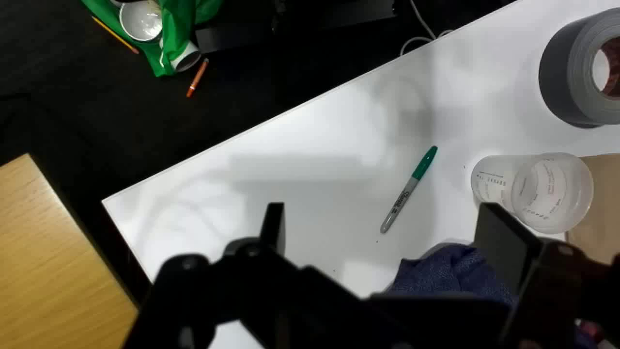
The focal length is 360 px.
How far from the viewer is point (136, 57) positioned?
43.43 inches

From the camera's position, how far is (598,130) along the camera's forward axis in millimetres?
509

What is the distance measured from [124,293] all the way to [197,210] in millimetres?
138

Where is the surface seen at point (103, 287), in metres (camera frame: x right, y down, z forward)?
(-0.260, 0.139, 0.444)

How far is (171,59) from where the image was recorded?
1030 mm

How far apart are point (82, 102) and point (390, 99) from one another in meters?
1.040

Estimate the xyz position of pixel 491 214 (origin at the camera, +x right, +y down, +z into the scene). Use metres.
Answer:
(0.074, 0.016, 0.147)

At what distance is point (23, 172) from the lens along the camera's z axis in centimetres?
41.2

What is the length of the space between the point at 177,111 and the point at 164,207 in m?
0.780

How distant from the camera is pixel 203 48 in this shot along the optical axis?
1.053 m

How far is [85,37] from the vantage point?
3.532 feet

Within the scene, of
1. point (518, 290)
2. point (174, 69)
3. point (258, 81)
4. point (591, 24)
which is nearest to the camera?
point (518, 290)

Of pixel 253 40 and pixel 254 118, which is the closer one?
pixel 253 40

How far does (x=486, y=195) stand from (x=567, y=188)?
8.6 cm

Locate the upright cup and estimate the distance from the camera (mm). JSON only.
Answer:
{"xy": [532, 191], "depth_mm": 458}

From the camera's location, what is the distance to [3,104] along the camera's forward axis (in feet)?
3.515

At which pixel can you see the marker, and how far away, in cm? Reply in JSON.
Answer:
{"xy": [408, 191], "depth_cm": 46.8}

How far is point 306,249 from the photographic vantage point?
0.473 m

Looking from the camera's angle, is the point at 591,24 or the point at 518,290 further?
the point at 591,24
